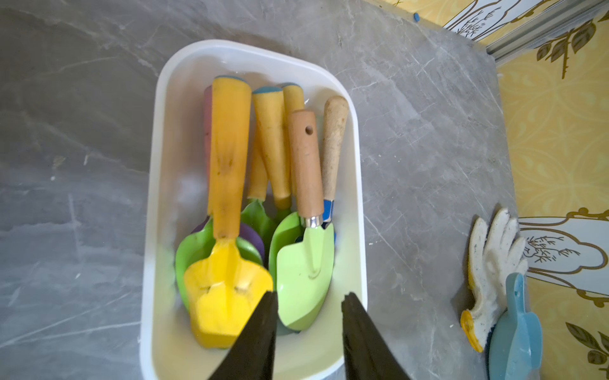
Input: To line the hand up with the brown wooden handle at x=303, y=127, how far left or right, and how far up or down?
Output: 0.1 cm to the left, 5.1 cm up
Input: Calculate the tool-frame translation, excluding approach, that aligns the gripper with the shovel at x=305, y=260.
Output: 0.1 cm to the right, 4.5 cm down
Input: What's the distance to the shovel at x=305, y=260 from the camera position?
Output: 17.7 cm
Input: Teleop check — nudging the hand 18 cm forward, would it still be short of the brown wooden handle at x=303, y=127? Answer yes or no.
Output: No
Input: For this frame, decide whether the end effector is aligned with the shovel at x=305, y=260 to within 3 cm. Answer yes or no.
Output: No
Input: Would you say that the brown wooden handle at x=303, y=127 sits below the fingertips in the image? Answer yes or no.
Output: No
